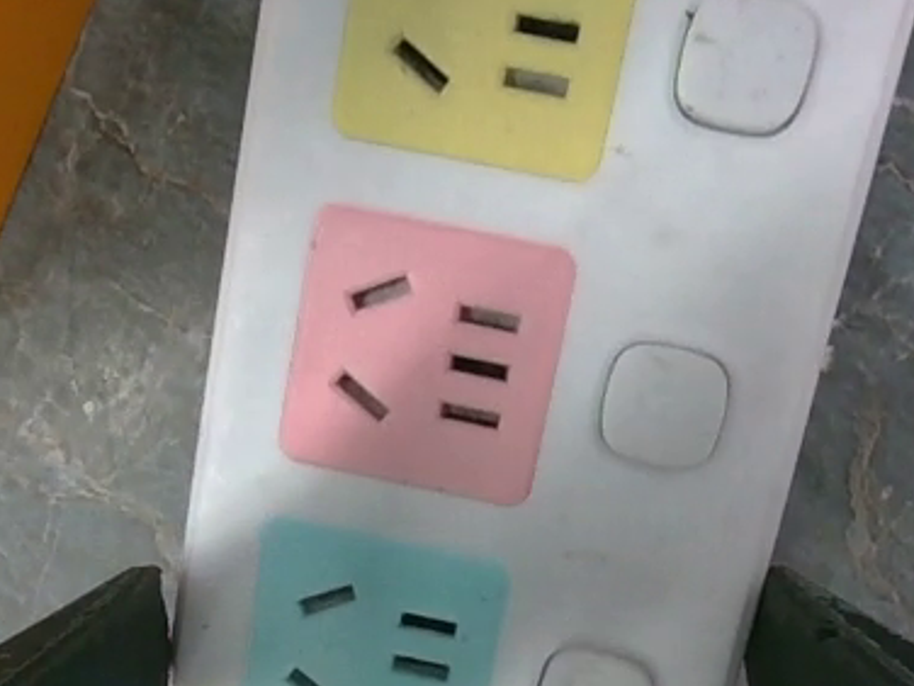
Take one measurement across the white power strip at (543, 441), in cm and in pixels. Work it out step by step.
Actual size ≈ 7.5 cm
Opposite edges: (207, 390), (789, 479)
Size in pixels = sqrt((789 - 207)^2 + (479 - 390)^2) = 589 px
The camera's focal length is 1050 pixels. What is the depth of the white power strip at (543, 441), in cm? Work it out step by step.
Distance from the camera = focal length * actual size / size in pixels = 1050 * 7.5 / 589 = 13.4 cm
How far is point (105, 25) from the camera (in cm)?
16.0
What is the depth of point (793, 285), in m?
0.128
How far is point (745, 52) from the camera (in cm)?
12.2
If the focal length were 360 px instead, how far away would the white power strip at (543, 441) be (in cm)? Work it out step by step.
Distance from the camera = focal length * actual size / size in pixels = 360 * 7.5 / 589 = 4.6 cm
